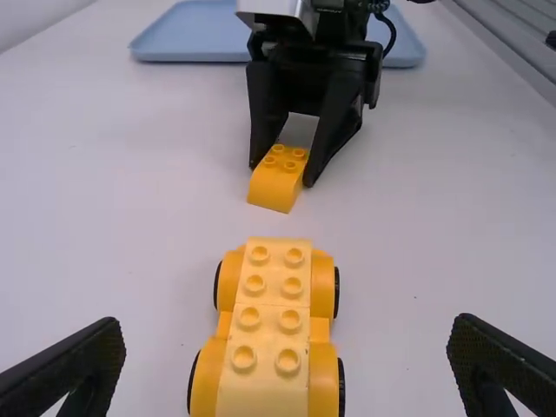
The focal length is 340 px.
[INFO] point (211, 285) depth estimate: 19.4 centimetres.
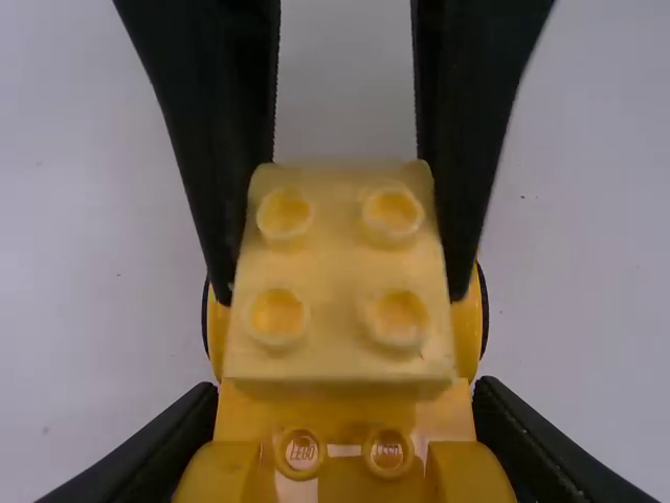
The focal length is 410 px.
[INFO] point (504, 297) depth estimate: 11.5 centimetres.
